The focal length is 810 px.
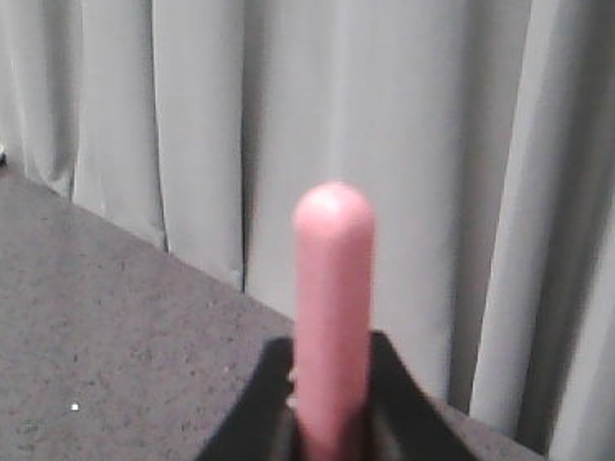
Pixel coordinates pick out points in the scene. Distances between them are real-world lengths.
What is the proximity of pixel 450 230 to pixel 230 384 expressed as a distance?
189 millimetres

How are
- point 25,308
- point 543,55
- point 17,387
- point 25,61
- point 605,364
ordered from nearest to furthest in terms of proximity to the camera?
point 543,55 < point 605,364 < point 17,387 < point 25,308 < point 25,61

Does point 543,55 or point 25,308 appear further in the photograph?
point 25,308

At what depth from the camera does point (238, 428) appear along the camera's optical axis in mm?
88

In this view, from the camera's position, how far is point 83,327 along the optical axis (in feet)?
2.060

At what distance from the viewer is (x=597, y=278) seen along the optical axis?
50.8 centimetres

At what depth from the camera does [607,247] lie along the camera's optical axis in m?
0.498

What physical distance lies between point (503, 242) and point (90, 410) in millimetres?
291

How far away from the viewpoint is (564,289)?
1.792ft

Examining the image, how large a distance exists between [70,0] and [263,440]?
732mm

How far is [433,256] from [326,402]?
0.475m

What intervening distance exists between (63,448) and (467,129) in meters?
0.324

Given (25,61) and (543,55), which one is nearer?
(543,55)

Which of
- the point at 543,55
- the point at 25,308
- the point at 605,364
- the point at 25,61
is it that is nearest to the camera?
the point at 543,55

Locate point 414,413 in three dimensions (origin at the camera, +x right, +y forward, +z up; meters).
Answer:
(0.012, 0.090, -0.020)

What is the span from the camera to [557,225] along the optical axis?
1.728ft

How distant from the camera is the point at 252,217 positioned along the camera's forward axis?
67.3 cm

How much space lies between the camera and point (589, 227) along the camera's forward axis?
0.524m

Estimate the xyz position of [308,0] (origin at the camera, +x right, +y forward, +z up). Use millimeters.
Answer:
(1, 577, 165)

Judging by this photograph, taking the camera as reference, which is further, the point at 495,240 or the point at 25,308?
the point at 25,308

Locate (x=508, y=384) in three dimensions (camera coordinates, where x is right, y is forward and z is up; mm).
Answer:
(138, 567, -105)

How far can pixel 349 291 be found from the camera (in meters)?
0.090

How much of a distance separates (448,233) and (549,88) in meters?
0.126
